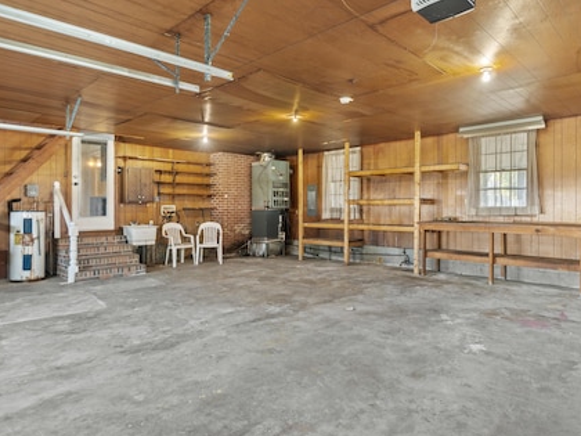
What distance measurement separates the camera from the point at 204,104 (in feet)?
18.6

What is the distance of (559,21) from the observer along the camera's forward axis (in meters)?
3.22

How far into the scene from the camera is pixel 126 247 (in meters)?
7.95

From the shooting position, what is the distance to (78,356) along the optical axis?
335cm

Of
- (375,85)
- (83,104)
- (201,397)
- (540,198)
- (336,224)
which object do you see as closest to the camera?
(201,397)

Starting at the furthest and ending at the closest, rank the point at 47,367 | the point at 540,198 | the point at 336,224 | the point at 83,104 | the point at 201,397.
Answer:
the point at 336,224 > the point at 540,198 > the point at 83,104 > the point at 47,367 > the point at 201,397

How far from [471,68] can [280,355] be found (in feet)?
11.8

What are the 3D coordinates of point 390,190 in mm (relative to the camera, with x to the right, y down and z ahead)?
(2295, -637, 8982)

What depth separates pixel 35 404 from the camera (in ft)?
8.31

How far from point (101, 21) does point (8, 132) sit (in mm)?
5269

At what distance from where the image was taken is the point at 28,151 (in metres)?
7.23

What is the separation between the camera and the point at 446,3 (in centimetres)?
227

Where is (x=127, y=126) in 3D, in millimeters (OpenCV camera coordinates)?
(-3069, -1720, 7282)

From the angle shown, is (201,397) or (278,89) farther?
(278,89)

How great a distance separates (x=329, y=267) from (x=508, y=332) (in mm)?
4600

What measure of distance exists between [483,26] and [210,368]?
3.61 m

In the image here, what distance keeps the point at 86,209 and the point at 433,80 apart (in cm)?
703

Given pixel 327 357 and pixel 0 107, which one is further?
pixel 0 107

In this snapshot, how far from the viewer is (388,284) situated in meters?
6.57

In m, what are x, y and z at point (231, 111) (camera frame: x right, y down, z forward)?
(-0.92, -1.66, 6.03)

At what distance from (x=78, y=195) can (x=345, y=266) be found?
581cm

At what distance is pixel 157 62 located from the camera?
3.95 meters
